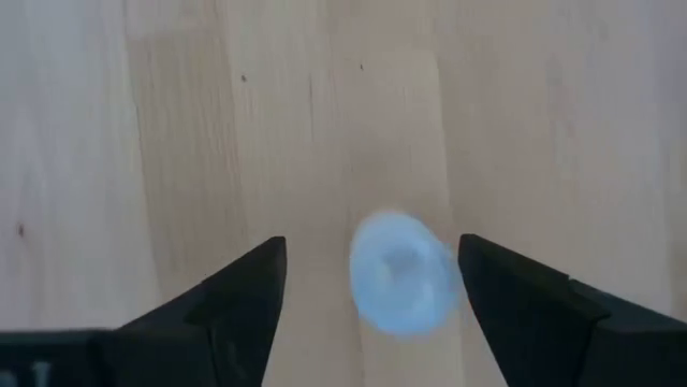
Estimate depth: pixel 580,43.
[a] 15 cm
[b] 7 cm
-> [a]
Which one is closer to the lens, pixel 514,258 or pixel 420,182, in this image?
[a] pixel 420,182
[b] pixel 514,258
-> [b]
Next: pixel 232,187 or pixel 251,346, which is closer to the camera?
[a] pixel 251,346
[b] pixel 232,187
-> [a]
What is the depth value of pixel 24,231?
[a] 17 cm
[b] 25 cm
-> [a]
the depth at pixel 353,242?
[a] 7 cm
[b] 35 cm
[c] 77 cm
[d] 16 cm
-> [d]
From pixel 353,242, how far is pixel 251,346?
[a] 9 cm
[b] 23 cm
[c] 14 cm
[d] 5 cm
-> [a]
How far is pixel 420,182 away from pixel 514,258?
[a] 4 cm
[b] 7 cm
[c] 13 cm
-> [b]
